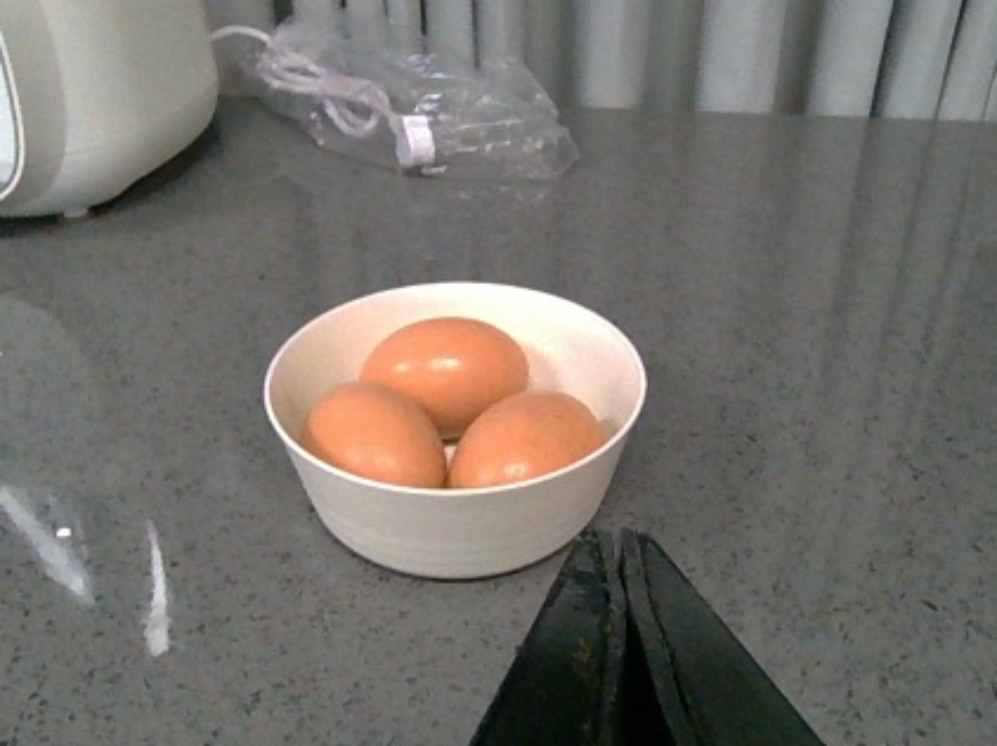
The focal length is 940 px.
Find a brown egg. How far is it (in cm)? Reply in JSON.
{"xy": [532, 433], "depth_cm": 27.8}
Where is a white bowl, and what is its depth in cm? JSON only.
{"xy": [485, 532], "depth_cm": 26.6}
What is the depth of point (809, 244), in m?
0.504
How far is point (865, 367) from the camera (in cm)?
39.7
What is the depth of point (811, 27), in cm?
69.9
